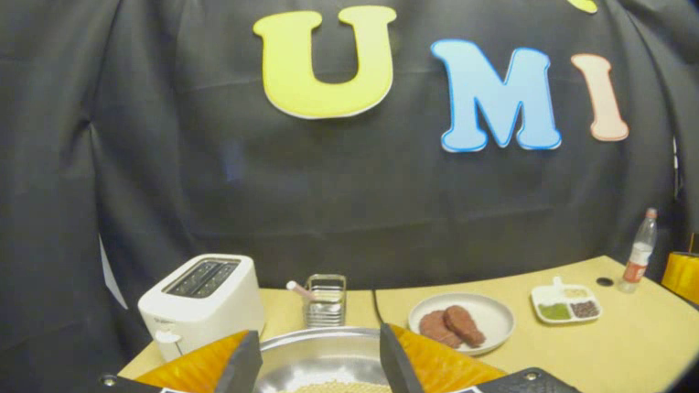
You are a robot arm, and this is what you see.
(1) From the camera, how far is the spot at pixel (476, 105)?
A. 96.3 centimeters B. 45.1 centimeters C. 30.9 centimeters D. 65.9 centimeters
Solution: D
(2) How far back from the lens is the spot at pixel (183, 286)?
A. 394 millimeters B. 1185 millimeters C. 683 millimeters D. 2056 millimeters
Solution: A
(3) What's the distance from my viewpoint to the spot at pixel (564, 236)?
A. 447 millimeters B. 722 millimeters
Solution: B
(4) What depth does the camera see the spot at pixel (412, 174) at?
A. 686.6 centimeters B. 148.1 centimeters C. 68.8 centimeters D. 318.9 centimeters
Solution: C
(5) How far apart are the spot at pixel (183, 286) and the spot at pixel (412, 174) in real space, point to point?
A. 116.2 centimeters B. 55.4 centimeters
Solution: B
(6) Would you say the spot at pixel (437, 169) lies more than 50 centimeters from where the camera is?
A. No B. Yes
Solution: B
